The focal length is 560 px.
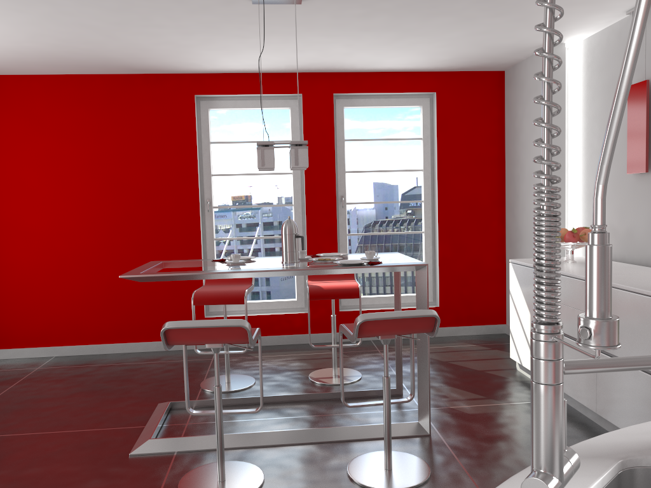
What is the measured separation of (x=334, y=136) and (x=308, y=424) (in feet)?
9.79

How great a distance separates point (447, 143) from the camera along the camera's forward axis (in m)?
5.51

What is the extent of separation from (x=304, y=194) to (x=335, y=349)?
1.71 m

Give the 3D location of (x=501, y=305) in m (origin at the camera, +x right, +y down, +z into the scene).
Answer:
(1.77, 0.62, 5.67)

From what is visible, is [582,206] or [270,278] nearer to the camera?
[582,206]

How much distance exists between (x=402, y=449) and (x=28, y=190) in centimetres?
411

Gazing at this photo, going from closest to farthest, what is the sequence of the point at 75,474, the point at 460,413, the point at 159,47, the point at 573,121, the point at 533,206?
the point at 75,474
the point at 460,413
the point at 159,47
the point at 573,121
the point at 533,206

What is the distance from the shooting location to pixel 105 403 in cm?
396

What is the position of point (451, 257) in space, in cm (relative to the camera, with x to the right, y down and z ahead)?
(125, 14, 559)

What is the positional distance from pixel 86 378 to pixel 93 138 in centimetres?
217

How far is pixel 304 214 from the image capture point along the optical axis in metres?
5.55

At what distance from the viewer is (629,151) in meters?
3.87

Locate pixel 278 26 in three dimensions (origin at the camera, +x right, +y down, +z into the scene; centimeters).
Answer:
(-33, -152, 393)

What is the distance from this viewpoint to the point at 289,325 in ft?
18.0

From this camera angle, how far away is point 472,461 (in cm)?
292

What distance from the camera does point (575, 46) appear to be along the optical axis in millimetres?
4611

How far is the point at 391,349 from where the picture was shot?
518 cm

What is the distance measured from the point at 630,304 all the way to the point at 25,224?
16.2 ft

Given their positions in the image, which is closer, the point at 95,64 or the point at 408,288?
the point at 95,64

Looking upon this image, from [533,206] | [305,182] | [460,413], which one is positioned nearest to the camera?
[460,413]

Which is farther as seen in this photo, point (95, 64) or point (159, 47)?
point (95, 64)

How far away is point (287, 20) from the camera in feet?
12.5

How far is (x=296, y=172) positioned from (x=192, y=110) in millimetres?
1130
